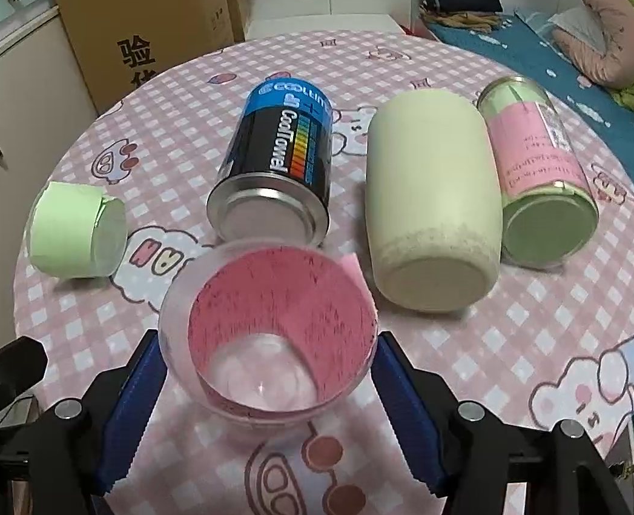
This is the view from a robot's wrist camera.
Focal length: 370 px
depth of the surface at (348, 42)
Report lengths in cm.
42.8

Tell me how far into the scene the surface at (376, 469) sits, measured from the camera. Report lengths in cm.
14.5

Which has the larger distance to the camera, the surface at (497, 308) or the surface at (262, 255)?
surface at (497, 308)

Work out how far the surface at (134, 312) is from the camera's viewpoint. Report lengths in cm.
19.7

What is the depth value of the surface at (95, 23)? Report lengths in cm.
76.9

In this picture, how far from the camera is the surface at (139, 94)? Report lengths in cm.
37.2

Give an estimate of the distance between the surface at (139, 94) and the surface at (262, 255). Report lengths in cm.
35.8

